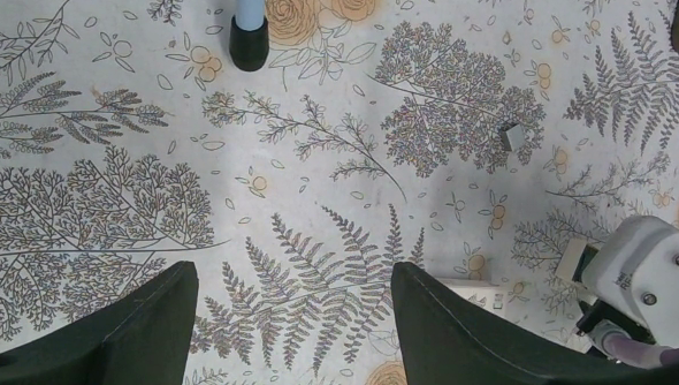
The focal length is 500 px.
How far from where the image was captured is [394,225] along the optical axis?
0.302 m

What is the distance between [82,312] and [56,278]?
0.021m

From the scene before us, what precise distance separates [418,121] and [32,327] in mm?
235

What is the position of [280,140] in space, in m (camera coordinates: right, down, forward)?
(-0.033, -0.028, 0.267)

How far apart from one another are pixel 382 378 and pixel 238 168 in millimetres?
162

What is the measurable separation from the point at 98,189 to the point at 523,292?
0.281 metres

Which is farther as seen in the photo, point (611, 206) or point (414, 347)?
point (611, 206)

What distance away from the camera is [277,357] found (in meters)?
0.282

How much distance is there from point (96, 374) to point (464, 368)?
6.1 cm

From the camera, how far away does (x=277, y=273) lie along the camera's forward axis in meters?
0.276

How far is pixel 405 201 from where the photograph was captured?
11.95 inches

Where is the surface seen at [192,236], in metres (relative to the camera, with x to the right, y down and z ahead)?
(-0.077, 0.023, 0.254)

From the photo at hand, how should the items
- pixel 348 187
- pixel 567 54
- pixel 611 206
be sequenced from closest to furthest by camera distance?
1. pixel 348 187
2. pixel 567 54
3. pixel 611 206

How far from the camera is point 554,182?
1.148ft

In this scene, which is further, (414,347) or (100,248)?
(100,248)

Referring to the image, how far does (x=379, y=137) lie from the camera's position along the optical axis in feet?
0.955

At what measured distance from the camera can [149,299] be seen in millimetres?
103

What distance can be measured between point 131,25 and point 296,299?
0.167 metres

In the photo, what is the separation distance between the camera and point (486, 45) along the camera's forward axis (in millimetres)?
313

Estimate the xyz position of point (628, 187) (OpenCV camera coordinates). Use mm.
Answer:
(213, -3, 380)

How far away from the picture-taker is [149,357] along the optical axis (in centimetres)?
9.8

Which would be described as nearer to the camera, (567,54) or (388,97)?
(388,97)

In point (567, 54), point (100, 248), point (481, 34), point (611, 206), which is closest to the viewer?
point (100, 248)
